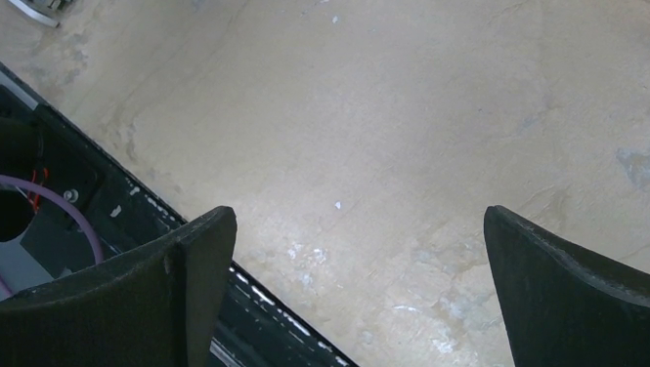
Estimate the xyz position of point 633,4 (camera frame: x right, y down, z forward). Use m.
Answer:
(0.230, -0.134, 0.289)

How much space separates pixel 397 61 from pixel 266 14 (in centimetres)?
13.8

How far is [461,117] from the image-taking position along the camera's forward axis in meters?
0.33

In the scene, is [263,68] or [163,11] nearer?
[263,68]

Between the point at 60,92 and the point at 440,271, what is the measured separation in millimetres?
445

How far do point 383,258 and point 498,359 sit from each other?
114 millimetres

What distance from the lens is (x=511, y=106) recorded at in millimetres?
316

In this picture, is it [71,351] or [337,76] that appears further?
[337,76]

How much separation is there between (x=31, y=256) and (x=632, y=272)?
1.754ft

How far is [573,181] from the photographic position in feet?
0.97

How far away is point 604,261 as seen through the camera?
8.9cm

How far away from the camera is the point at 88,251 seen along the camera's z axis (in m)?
0.44

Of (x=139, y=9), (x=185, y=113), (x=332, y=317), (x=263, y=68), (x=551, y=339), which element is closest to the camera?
(x=551, y=339)

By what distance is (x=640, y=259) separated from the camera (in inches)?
10.94

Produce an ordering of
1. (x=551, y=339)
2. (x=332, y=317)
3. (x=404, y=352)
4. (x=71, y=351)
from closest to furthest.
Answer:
(x=71, y=351) → (x=551, y=339) → (x=404, y=352) → (x=332, y=317)

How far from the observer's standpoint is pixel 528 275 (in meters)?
0.11

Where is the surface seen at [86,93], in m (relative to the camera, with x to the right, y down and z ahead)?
(-0.254, -0.097, 0.473)

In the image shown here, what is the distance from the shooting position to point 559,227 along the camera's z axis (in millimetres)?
298

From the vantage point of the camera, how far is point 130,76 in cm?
45.3

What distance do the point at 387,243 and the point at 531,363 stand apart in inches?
9.32

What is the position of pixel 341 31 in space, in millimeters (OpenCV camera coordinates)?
(15, -135, 372)

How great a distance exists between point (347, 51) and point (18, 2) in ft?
1.23
